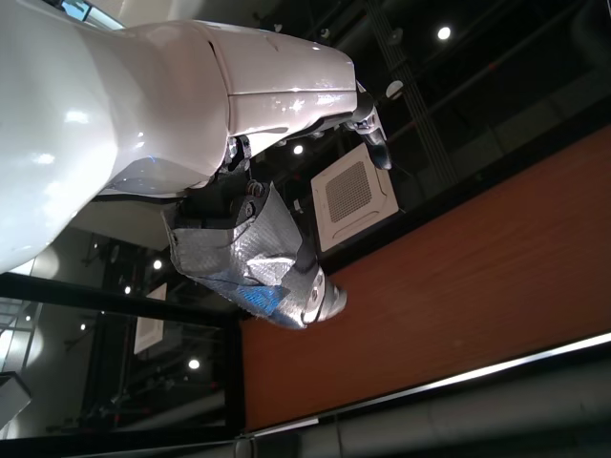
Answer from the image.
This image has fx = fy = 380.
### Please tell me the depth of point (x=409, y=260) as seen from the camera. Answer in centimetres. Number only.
69.6

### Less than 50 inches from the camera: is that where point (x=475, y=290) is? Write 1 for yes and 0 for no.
1

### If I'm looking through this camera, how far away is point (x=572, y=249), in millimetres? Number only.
524

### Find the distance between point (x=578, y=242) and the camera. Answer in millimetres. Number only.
521

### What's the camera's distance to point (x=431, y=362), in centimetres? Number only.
61.7

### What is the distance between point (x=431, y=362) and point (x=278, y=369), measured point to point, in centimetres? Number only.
36.6

